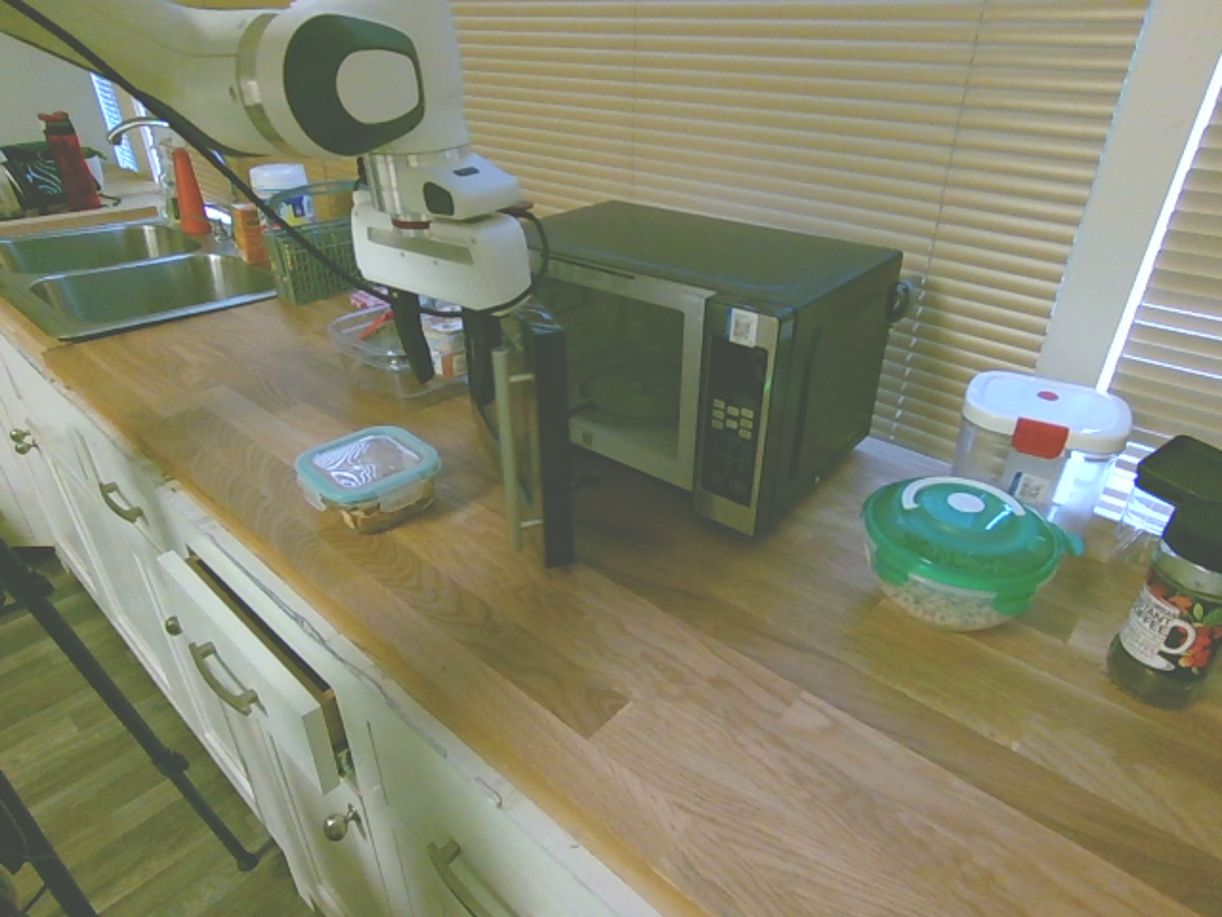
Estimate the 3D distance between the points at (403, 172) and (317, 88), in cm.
10.7
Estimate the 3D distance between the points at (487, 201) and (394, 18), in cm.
13.4
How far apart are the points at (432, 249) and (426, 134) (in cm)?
9.2
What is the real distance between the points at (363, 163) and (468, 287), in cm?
12.4
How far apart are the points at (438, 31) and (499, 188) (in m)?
0.115
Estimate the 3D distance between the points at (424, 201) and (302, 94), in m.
0.122
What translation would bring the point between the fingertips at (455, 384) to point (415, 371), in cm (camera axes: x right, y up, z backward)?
-4.2, 1.4, -1.2
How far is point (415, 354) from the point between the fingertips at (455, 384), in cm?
4.9
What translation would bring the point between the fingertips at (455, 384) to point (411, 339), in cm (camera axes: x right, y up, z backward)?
-4.0, 4.3, 0.7
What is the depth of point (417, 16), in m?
0.534
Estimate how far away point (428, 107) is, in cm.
56.4
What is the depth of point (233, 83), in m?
0.491
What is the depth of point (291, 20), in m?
0.469
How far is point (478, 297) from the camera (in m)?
0.614
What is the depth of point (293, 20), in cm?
46.9
